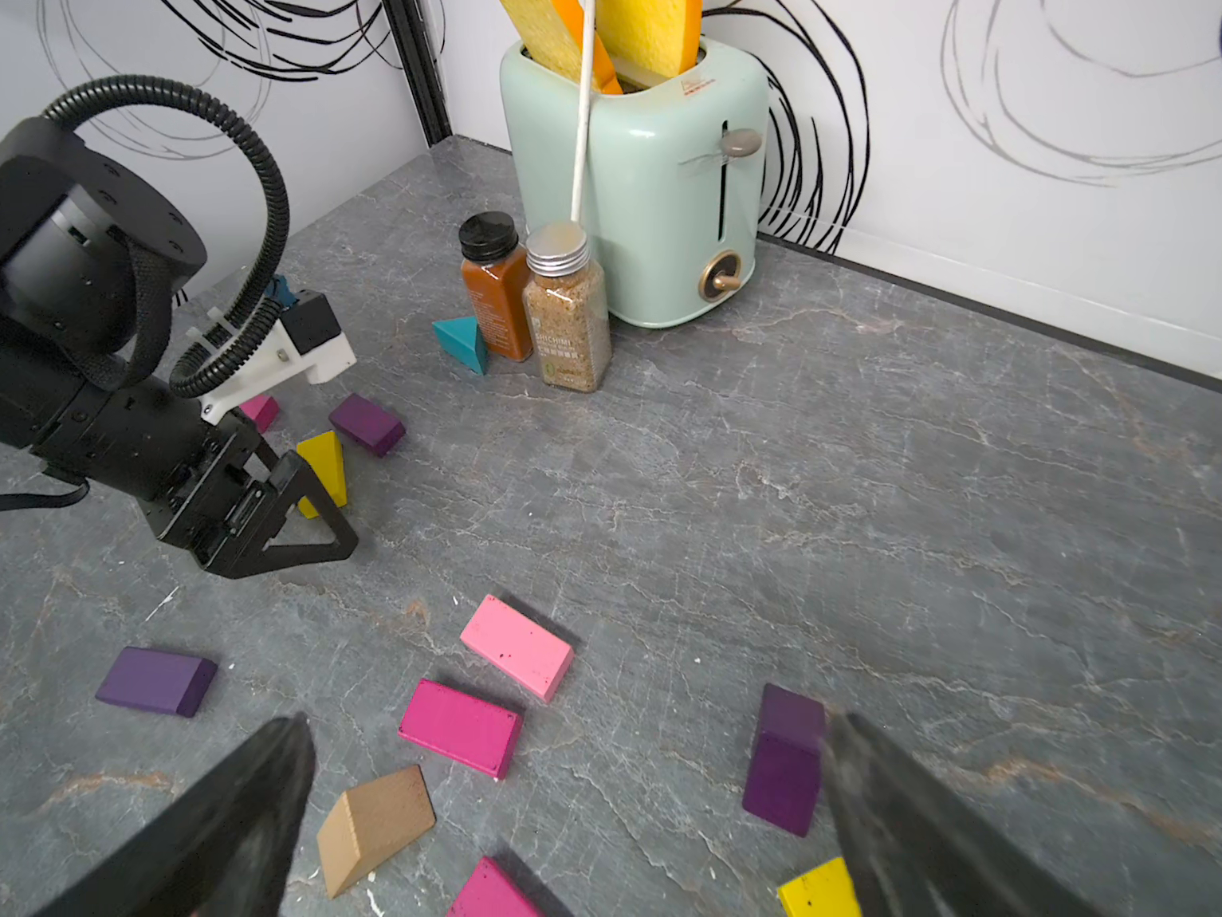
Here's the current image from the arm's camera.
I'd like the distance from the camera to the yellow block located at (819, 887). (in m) It's 0.225 m away.
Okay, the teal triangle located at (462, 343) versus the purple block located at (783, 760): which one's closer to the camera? It's the purple block.
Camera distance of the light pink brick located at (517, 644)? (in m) Somewhere near 0.302 m.
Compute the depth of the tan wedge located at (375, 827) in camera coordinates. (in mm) Somewhere near 254 mm.
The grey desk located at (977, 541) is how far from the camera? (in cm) Estimated at 31.5 cm.
